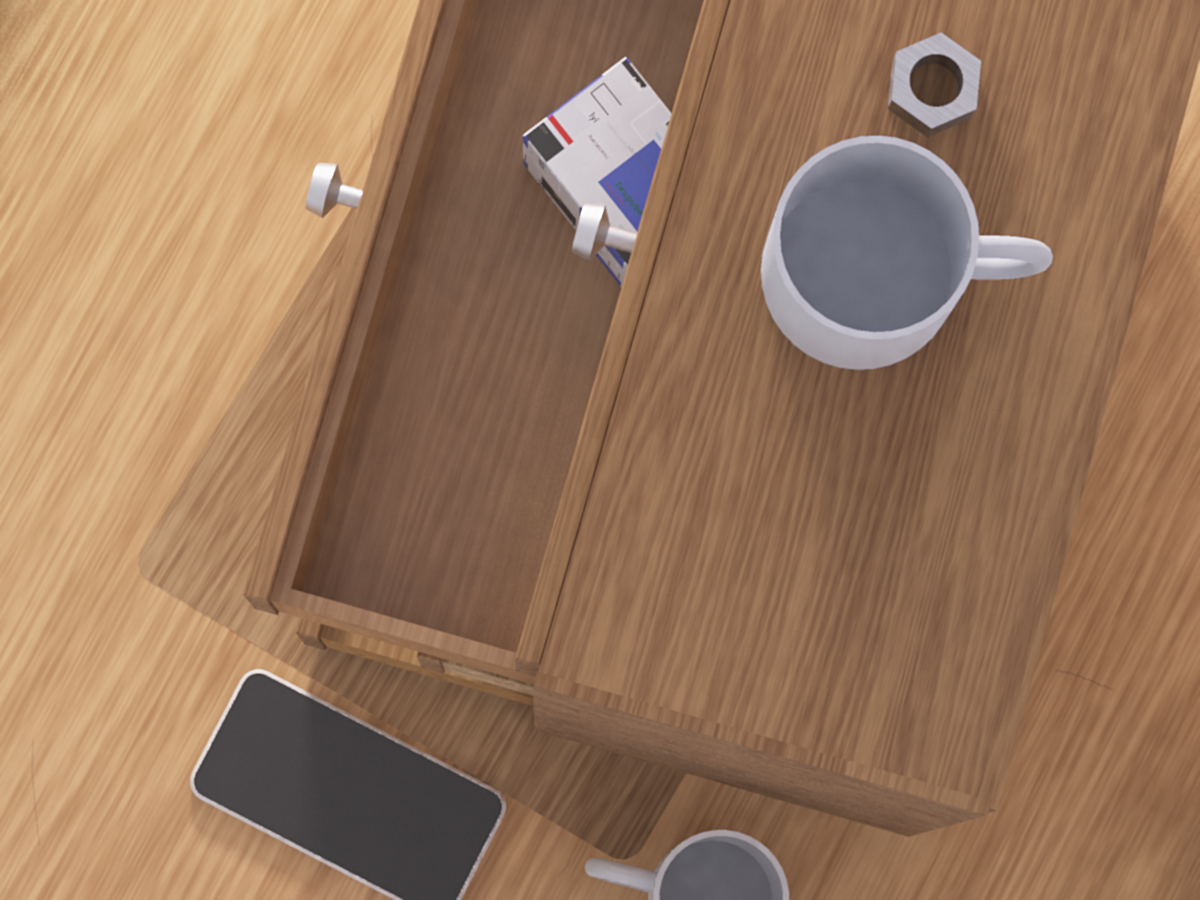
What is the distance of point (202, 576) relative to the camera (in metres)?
2.136

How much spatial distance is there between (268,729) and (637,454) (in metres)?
0.426

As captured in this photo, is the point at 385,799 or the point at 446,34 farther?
the point at 385,799

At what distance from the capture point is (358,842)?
6.928 ft

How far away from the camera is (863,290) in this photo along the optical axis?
1.777 meters

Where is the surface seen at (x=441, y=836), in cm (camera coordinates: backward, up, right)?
(-211.3, -20.8, -8.5)

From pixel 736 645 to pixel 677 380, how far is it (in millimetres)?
123

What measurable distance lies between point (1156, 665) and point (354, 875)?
1.476 feet

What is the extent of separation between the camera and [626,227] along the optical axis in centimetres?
189.4

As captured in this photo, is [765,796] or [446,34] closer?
[446,34]

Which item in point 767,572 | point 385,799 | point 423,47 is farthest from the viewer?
point 385,799

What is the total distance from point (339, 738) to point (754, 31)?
0.519 metres

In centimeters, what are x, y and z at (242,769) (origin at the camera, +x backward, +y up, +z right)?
(-211.6, -17.2, -19.3)

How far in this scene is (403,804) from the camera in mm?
2115

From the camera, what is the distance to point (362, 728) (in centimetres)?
211.9

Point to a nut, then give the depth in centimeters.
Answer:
(946, 58), 177.9 centimeters

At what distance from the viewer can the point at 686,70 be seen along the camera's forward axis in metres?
1.801

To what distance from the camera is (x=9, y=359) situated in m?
2.149
